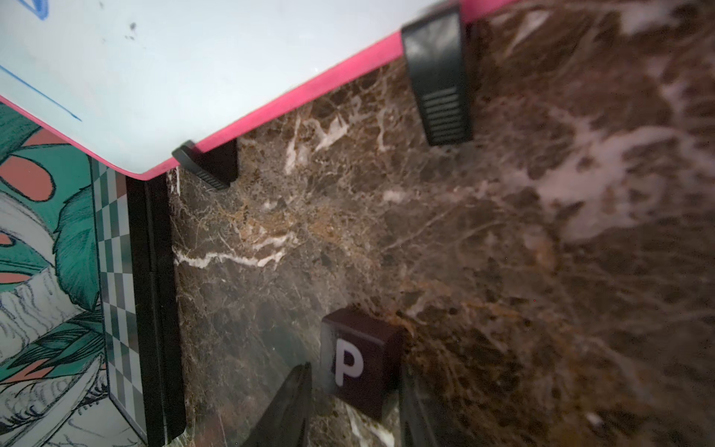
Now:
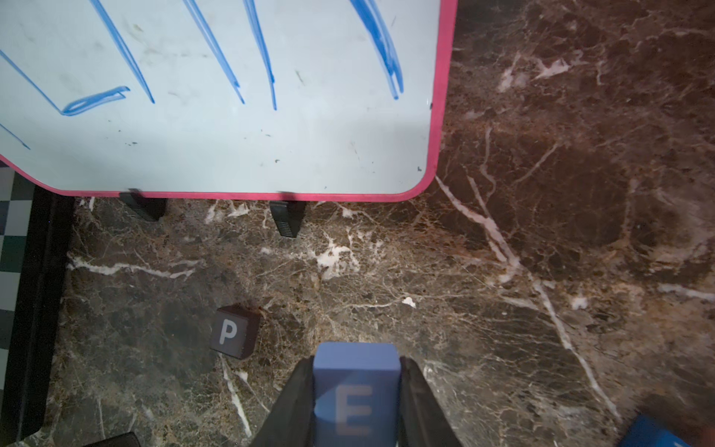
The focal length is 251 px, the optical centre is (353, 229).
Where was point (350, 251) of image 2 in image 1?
[675, 139]
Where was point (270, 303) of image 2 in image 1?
[419, 304]
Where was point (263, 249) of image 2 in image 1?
[387, 195]
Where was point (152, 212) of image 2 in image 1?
[221, 176]
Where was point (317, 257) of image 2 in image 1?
[538, 183]
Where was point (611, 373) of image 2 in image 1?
out of view
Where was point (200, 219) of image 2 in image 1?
[279, 170]
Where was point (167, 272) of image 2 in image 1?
[254, 258]
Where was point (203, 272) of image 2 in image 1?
[296, 253]
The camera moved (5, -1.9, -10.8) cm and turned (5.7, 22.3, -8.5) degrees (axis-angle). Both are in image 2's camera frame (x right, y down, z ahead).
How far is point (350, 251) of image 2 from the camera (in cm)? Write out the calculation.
Same point in image 1: (675, 139)
Lens distortion: small
Without the rotation = (675, 139) rotated by (-5.7, -22.3, 8.5) degrees = (498, 216)
Shift in x = 498 − 350 = 148 px
Pixels from centre = 498 − 353 = 145 px
Depth = (focal length × move right − pixels from centre × move ahead) / shift = (251 × 5 − 145 × (-10.8)) / 148 = (1255 − (-1566)) / 148 = 2821 / 148 = 19.1 cm
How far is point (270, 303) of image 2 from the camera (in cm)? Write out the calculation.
Same point in image 1: (419, 304)
Lens distortion: small
Without the rotation = (419, 304) rotated by (-5.7, -22.3, 8.5) degrees = (307, 333)
Shift in x = 307 − 270 = 37 px
Pixels from centre = 307 − 353 = -46 px
Depth = (focal length × move right − pixels from centre × move ahead) / shift = (251 × 5 − (-46) × (-10.8)) / 37 = (1255 − 496.8) / 37 = 758.2 / 37 = 20.5 cm
